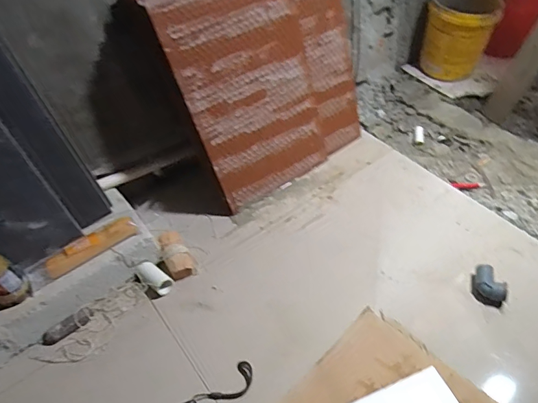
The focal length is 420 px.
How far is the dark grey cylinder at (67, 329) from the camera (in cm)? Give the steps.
Opposite edges: (42, 344), (92, 310)
True size ≈ 9.9 cm
Size in the image = √((92 - 42)² + (344 - 310)²) = 60 px
Distance = focal length · true size / size in the image = 420 · 9.9 / 60 = 69.3 cm
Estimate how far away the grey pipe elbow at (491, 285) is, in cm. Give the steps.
Opposite edges: (489, 264), (489, 305)
True size ≈ 6.6 cm
Size in the image = 305 - 264 = 41 px
Distance = focal length · true size / size in the image = 420 · 6.6 / 41 = 67.6 cm
